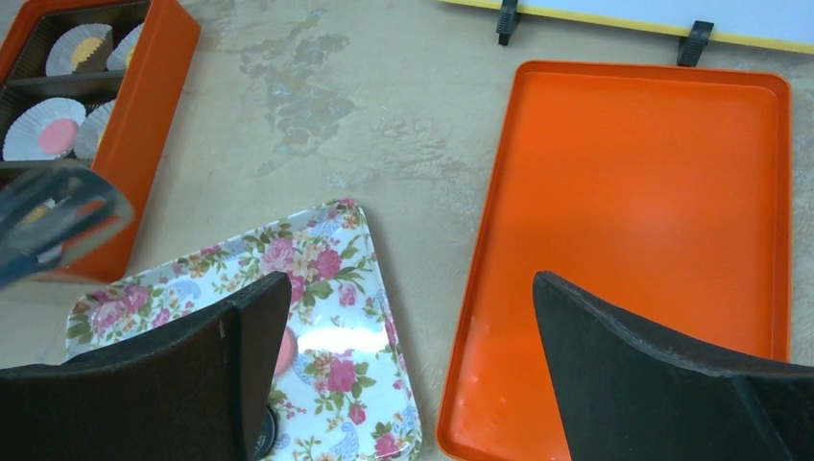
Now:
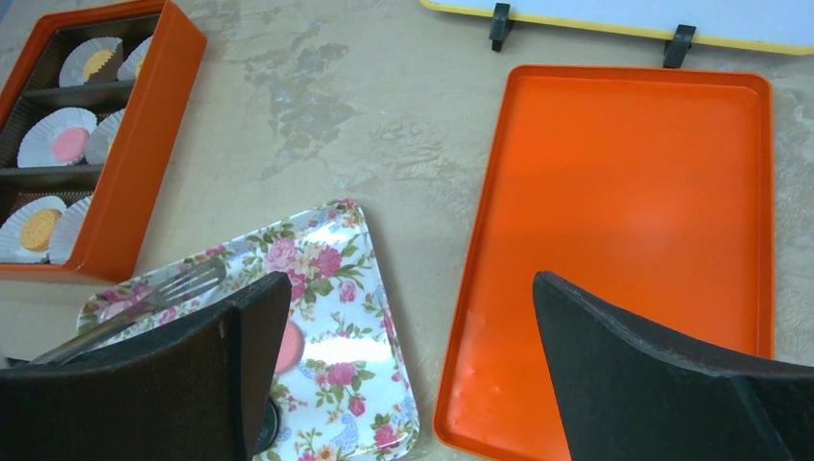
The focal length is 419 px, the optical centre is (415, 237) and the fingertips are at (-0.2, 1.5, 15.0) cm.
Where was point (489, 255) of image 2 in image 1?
[494, 259]
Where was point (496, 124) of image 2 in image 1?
[503, 122]
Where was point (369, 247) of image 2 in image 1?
[370, 249]
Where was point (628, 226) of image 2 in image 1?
[638, 227]
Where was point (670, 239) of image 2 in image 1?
[681, 242]
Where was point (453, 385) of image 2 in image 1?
[457, 394]
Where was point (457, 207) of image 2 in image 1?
[461, 209]
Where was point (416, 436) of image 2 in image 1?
[418, 447]
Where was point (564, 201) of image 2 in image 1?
[573, 202]
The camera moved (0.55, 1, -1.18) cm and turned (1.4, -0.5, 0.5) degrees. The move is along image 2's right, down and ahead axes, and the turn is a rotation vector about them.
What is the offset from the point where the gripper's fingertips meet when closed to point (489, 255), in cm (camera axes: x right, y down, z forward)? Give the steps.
Match in image 1: (494, 259)
Lens distortion: small
Without the rotation = (494, 259) rotated by (-1.4, 0.5, -0.5) degrees = (498, 269)
Disparity in y = 269 − 255 = 14 px
Pixels from centre = 269 − 237 = 32 px
Depth = (focal length × move down − pixels from centre × move ahead) / disparity = (419 × 1 − 32 × (-1.18)) / 14 = (419 − (-37.76)) / 14 = 456.76 / 14 = 32.6 cm
Right of the camera = (x − centre x) × depth / focal length = (489 − 415) × 32.6 / 419 = 5.8 cm
Down from the camera = (y − centre y) × depth / focal length = (255 − 237) × 32.6 / 419 = 1.4 cm
Offset = (right, down, depth) − fingertips = (5.8, 1.4, 32.6) − (-0.2, 1.5, 15.0) = (6.0, -0.1, 17.6) cm
Between the fingers? no
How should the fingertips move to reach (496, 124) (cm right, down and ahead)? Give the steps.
Match in image 1: (503, 122)
Lens distortion: small
Without the rotation = (503, 122) rotated by (-1.4, 0.5, -0.5) degrees = (505, 132)
Disparity in x = 505 − 496 = 9 px, too small to triangulate
Estimated depth ≈ 35.9 cm
Right of the camera = (x − centre x) × depth / focal length = (496 − 415) × 35.9 / 419 = 6.9 cm
Down from the camera = (y − centre y) × depth / focal length = (124 − 237) × 35.9 / 419 = -9.7 cm
Offset = (right, down, depth) − fingertips = (6.9, -9.7, 35.9) − (-0.2, 1.5, 15.0) = (7.1, -11.2, 20.9) cm
Between the fingers? no
